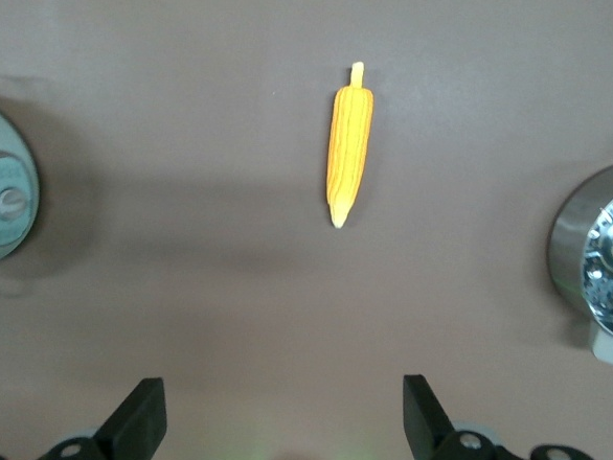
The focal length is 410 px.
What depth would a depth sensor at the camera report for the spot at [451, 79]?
20.4 inches.
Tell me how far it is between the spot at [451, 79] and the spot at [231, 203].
13.2 inches.
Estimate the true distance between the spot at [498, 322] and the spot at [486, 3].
17.0 inches.
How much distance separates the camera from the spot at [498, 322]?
23.2 inches.
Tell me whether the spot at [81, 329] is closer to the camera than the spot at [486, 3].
No.
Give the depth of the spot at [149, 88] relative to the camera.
21.3 inches.
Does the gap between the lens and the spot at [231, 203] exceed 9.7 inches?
Yes.
